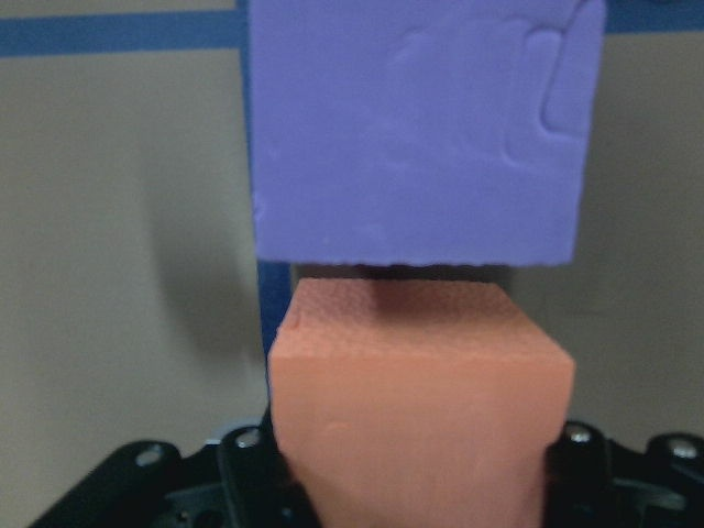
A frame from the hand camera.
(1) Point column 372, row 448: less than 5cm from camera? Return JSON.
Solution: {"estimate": false}
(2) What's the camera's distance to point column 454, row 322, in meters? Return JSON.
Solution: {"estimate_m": 0.123}
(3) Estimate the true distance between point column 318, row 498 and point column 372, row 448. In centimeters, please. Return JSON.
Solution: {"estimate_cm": 1.7}
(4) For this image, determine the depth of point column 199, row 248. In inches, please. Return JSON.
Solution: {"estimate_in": 6.4}
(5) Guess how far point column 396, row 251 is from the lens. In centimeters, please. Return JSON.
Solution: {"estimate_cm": 8.8}
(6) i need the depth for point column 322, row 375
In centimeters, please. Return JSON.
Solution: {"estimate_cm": 10.4}
